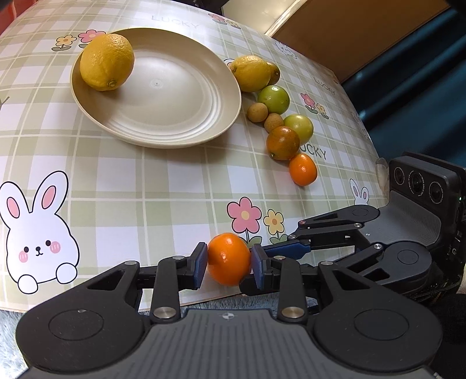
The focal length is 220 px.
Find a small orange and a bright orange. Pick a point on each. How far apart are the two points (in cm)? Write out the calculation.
Small orange: at (229, 259), depth ≈ 15.2 cm
Bright orange: at (303, 169), depth ≈ 25.5 cm
Difference across the image ≈ 12.1 cm
Depth difference = 25.5 − 15.2 = 10.3 cm
Total distance = √(difference across the image² + depth difference²) = √(12.1² + 10.3²) = 15.9 cm
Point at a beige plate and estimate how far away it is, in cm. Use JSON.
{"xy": [175, 143], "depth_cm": 17.6}
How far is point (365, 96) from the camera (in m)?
0.61
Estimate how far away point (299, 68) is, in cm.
45.0
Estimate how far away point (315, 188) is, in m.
0.30
